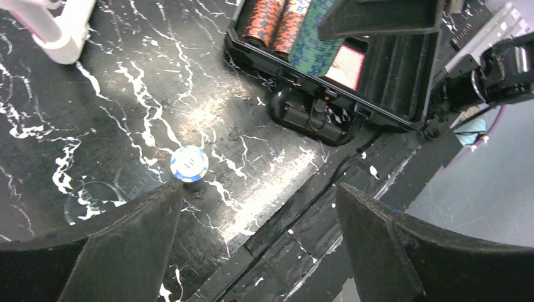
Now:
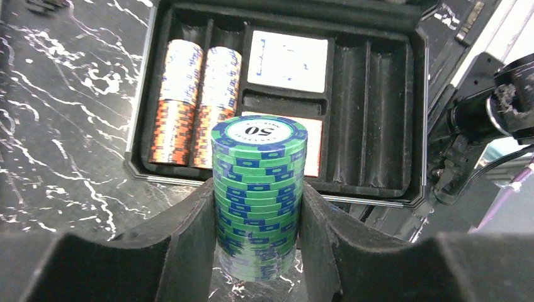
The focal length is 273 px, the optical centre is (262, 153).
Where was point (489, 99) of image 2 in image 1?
[473, 71]
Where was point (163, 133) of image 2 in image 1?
[260, 18]
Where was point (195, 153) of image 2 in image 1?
[278, 42]
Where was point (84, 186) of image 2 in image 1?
[174, 46]
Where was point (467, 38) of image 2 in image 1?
[458, 44]
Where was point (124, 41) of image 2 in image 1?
out of view
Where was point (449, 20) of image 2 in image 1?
[451, 26]
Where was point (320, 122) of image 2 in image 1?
[361, 56]
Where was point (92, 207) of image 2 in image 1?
[178, 64]
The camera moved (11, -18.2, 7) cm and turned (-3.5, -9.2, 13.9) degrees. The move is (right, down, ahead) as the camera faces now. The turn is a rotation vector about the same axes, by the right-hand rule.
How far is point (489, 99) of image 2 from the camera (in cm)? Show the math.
In image 1: (473, 71)
Lens distortion: small
Corrected for the turn = (473, 71) rotated by (3.5, 9.2, -13.9) degrees = (526, -25)
Parallax in y = -25 - 99 = -124 px
Pixels from centre = -25 - 153 = -178 px
Depth = (focal length * move down - pixels from centre * move ahead) / parallax = (273 * (-18.2) - (-178) * 7) / (-124) = (-4968.6 - (-1246)) / (-124) = -3722.6 / (-124) = 30.0 cm
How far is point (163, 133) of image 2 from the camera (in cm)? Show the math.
In image 1: (260, 18)
Lens distortion: small
Corrected for the turn = (260, 18) rotated by (3.5, 9.2, -13.9) degrees = (269, -4)
Parallax in y = -4 - 133 = -137 px
Pixels from centre = -4 - 153 = -157 px
Depth = (focal length * move down - pixels from centre * move ahead) / parallax = (273 * (-18.2) - (-157) * 7) / (-137) = (-4968.6 - (-1099)) / (-137) = -3869.6 / (-137) = 28.2 cm
